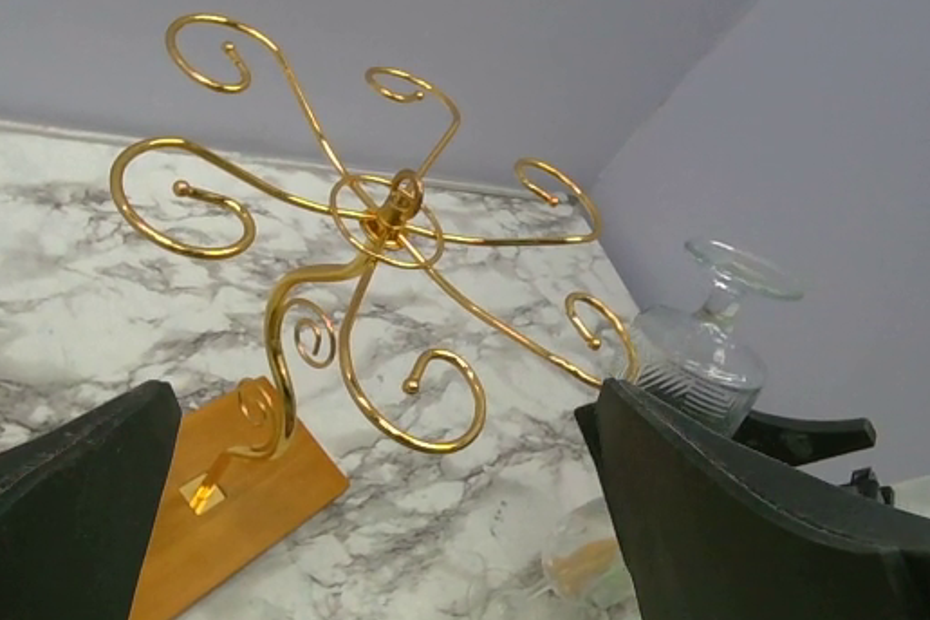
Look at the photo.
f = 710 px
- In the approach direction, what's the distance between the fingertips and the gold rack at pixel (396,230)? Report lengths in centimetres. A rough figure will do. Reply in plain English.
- 15 centimeters more.
